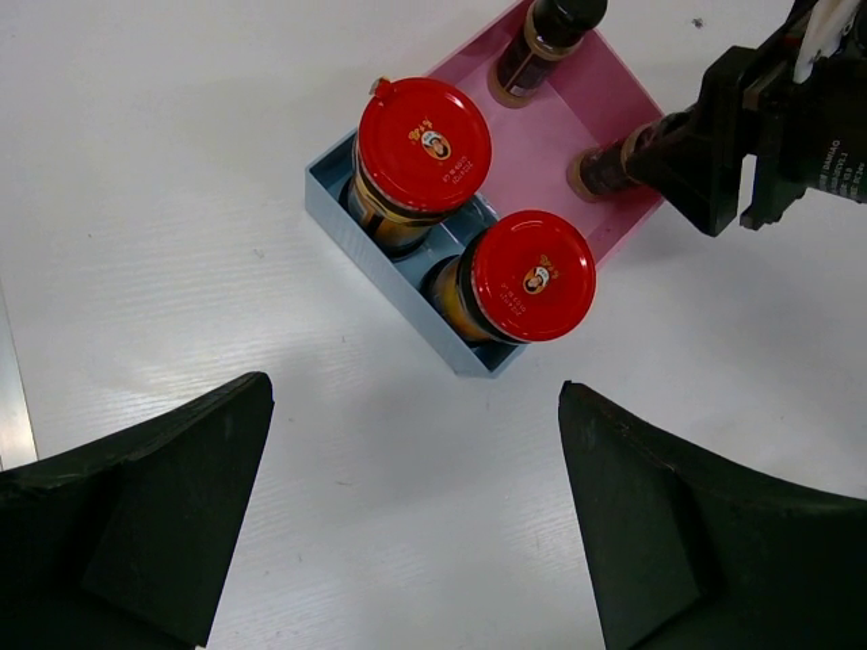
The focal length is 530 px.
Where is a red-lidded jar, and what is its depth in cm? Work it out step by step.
Location: (423, 142)
Endpoints: (366, 109), (457, 209)
Apparent size = √((457 − 366)² + (209 − 109)²) = 135 px
Physical size ≈ 6.2 cm
Distance from the camera = focal length × physical size ÷ apparent size = 530 × 6.2 ÷ 135 = 24.3 cm
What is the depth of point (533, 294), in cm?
26.1
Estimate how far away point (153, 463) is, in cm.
9.0
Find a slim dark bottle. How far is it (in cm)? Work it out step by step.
Location: (556, 23)
Endpoints: (523, 25), (561, 59)
Apparent size = √((561 − 523)² + (59 − 25)²) = 51 px
Physical size ≈ 3.3 cm
Distance from the camera = focal length × physical size ÷ apparent size = 530 × 3.3 ÷ 51 = 34.3 cm
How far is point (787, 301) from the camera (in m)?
0.47
